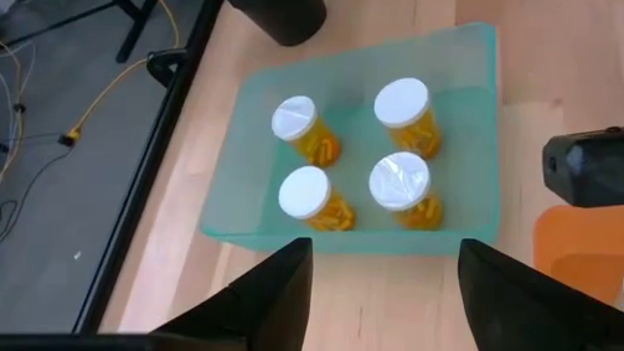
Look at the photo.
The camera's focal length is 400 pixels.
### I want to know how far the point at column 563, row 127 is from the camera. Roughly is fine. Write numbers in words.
Thirty-one centimetres.

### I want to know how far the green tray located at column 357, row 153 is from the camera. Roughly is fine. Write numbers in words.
Forty centimetres.

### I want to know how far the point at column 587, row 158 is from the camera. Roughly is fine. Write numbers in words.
Twelve centimetres.

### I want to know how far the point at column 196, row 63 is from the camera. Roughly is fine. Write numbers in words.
Sixty-two centimetres.

